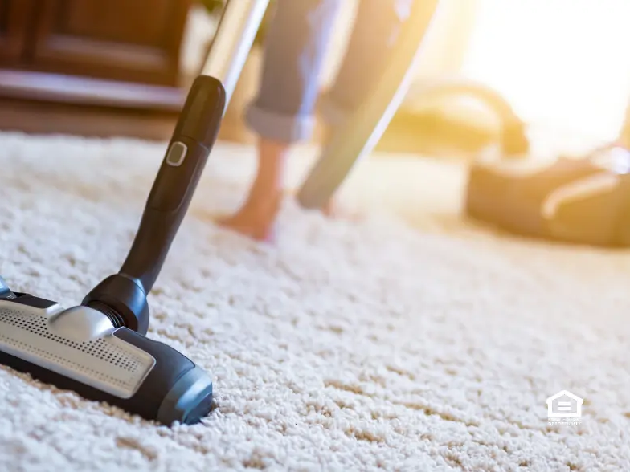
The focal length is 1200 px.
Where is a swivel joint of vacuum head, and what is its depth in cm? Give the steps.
Position in the image: (120, 302)
Edge pixels: (96, 286), (149, 321)
Size in pixels = √((149 - 96)² + (321 - 286)²) = 64 px
Actual size ≈ 5.8 cm
Depth = focal length × actual size / size in pixels = 1200 × 5.8 / 64 = 108.8 cm
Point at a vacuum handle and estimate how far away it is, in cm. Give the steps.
Position in the image: (177, 180)
Edge pixels: (138, 279), (215, 79)
Size in pixels = √((215 - 138)² + (279 - 79)²) = 214 px
Actual size ≈ 20.1 cm
Depth = focal length × actual size / size in pixels = 1200 × 20.1 / 214 = 112.7 cm
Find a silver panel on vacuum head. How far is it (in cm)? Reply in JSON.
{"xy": [60, 350], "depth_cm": 101.2}
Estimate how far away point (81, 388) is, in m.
1.007
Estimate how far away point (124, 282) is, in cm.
109.2
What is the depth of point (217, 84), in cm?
113.7
